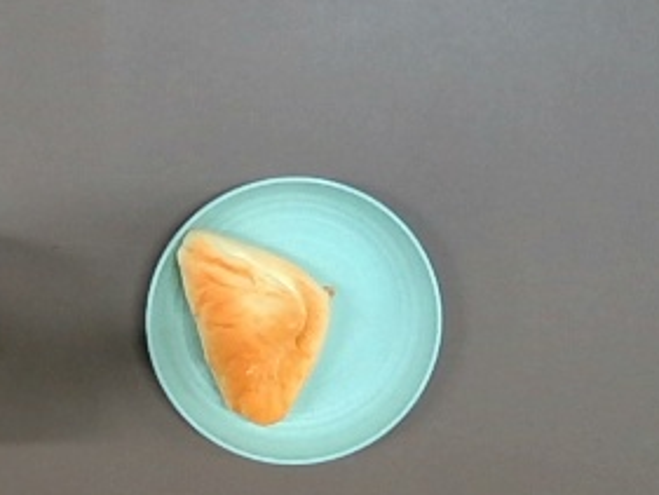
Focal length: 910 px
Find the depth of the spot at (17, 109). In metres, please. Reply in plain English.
The distance between the lens and the spot at (17, 109) is 0.593 metres.
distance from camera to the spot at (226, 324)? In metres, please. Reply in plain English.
The camera sees the spot at (226, 324) at a depth of 0.586 metres.
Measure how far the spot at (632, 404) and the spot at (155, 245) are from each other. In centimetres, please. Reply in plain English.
The direct distance between the spot at (632, 404) and the spot at (155, 245) works out to 35.6 centimetres.
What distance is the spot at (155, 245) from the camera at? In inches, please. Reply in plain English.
The spot at (155, 245) appears at a camera distance of 24.3 inches.
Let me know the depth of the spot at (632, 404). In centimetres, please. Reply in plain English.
The distance from the camera to the spot at (632, 404) is 66.8 centimetres.
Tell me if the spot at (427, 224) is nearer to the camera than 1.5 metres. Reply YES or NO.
YES
